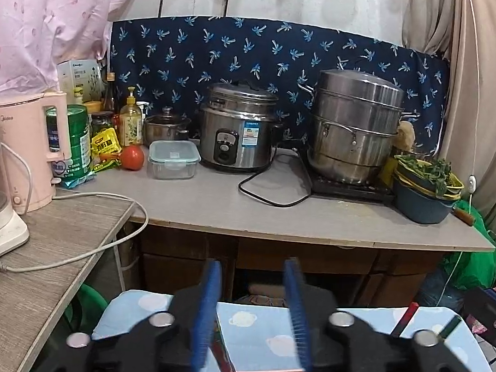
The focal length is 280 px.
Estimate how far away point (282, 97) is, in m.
1.075
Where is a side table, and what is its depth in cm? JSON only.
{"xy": [33, 261], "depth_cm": 36.4}
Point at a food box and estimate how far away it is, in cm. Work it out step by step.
Pixel: (173, 158)
Edge pixels: (147, 159), (200, 159)
Size in pixels = 200 − 147 = 53 px
Physical size ≈ 15.0 cm
Depth = focal length × physical size ÷ size in pixels = 280 × 15.0 ÷ 53 = 79.2 cm
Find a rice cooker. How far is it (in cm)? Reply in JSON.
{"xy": [236, 132], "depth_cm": 83.0}
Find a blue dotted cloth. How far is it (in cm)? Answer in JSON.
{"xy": [250, 345], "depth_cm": 38.3}
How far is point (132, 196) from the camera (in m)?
0.676
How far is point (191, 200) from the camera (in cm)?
70.6
